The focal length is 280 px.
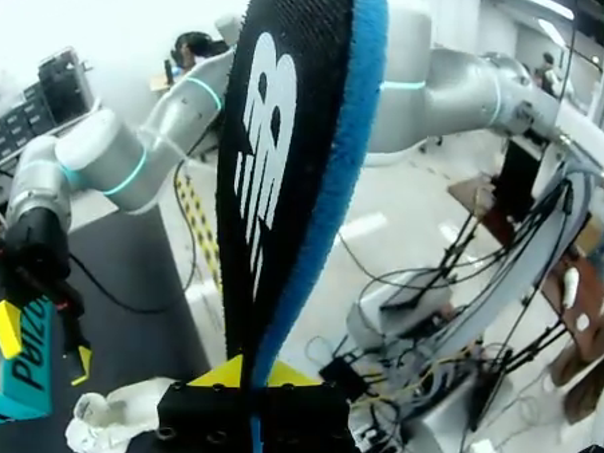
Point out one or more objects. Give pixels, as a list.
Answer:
- teal shoebox (8, 378)

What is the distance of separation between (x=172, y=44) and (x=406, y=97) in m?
2.923

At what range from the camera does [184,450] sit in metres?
0.053

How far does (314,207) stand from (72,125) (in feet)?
8.916

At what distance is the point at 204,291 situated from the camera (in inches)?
58.12

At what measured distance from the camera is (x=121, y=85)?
2.120m

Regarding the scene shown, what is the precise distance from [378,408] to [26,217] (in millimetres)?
1222

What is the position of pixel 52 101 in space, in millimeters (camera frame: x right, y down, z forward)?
(-2041, -1162, 1532)

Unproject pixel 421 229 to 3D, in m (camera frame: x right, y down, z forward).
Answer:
(0.843, 0.011, 1.872)

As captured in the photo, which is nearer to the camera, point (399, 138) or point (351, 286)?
point (399, 138)

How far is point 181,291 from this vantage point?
1.957 feet

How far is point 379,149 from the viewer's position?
246mm

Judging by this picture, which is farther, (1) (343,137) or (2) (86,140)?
(2) (86,140)

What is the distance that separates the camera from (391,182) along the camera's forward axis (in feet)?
7.405

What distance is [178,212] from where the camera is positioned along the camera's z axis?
76.21 inches

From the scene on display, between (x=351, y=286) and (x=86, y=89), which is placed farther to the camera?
(x=86, y=89)

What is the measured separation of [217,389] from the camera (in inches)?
3.01

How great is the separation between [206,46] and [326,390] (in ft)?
9.721
